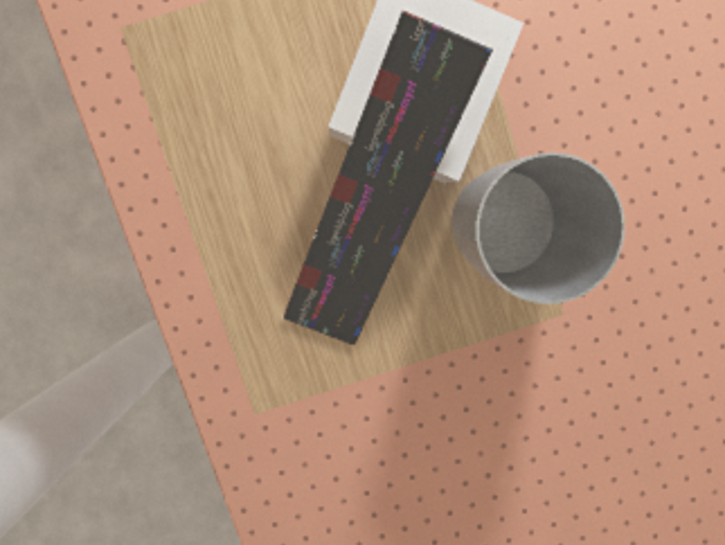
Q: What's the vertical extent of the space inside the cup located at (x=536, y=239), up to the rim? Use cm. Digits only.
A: 12.5
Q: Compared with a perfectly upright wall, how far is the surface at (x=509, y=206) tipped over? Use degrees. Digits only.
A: 90
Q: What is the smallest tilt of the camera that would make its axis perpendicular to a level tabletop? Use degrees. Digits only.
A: 6
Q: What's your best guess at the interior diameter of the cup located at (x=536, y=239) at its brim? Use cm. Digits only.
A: 8.5
